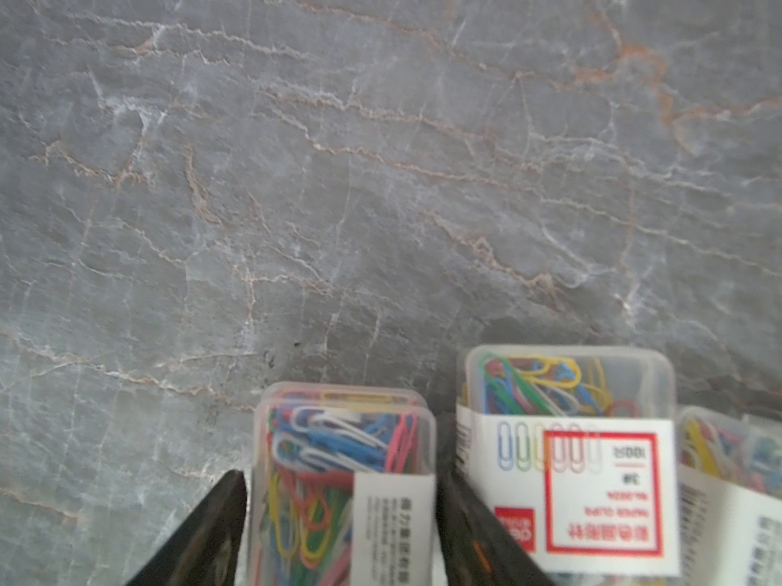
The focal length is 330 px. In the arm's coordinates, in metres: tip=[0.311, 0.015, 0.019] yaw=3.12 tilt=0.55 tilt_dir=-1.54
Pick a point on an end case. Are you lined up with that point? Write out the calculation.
End case: at (334, 436)
Spot straight below the gripper: (343, 482)
Error right in the image ~ -0.001 m
Error up in the image ~ 0.017 m
Image right, in the arm's axes = (cos(yaw), sin(yaw)) = (cos(3.12), sin(3.12)) = (-1.000, 0.022)
Image up, in the arm's axes = (-sin(yaw), cos(yaw)) = (-0.022, -1.000)
Move = error right * image right + error up * image up = -0.001 * (-1.000, 0.022) + 0.017 * (-0.022, -1.000) = (0.001, -0.017) m
Goal = tip + move = (0.311, 0.015) + (0.001, -0.017) = (0.312, -0.002) m
Distance to move = sqrt(0.001**2 + (-0.017)**2) = 0.017 m
Lined up (within 0.02 m)? 0.017 < 0.02, so yes
